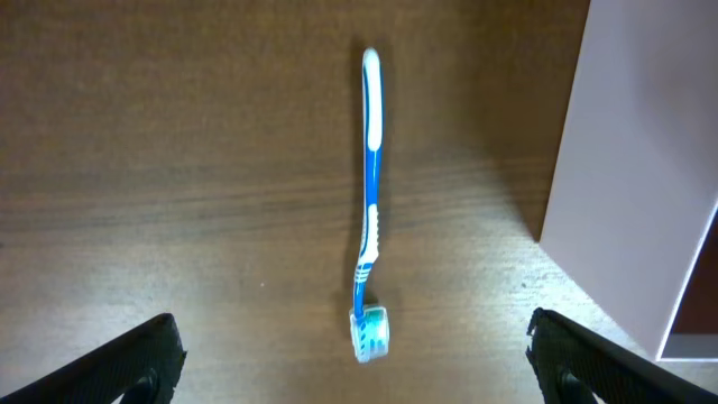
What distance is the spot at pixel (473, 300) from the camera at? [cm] Around 24.3 cm
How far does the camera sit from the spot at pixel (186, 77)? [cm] Around 18.6 cm
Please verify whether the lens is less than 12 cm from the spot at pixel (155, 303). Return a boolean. False
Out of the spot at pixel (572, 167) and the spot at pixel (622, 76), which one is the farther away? The spot at pixel (572, 167)
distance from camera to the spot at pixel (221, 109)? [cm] Around 19.2 cm
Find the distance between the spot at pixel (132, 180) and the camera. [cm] Around 20.5 cm
